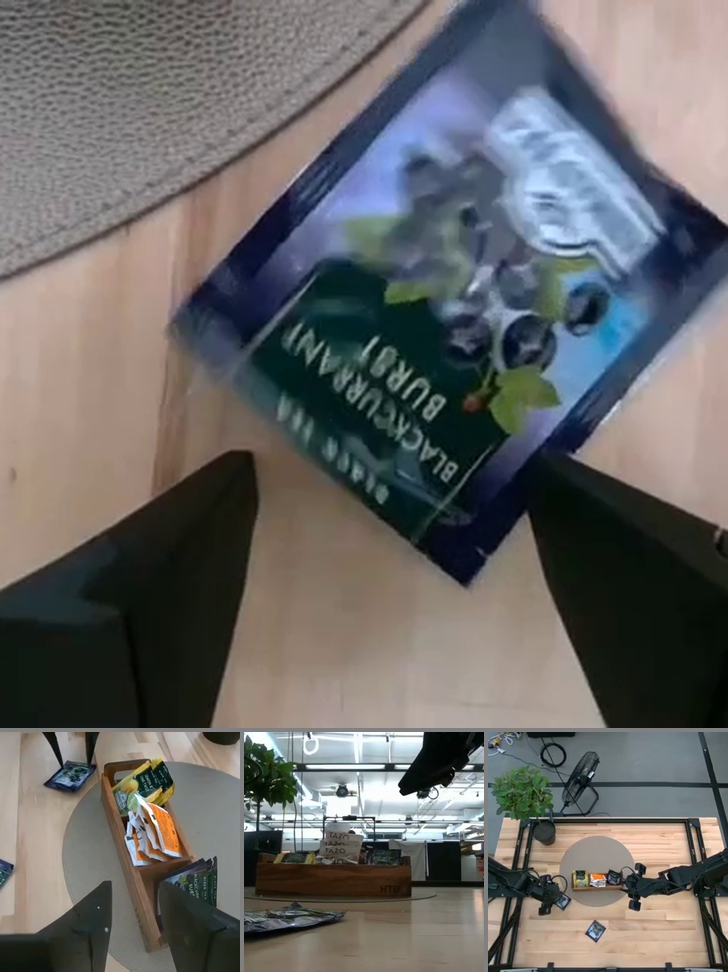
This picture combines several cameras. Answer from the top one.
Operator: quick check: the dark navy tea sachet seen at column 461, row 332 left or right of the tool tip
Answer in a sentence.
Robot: Relative to my fingers, the dark navy tea sachet seen at column 461, row 332 is on my right.
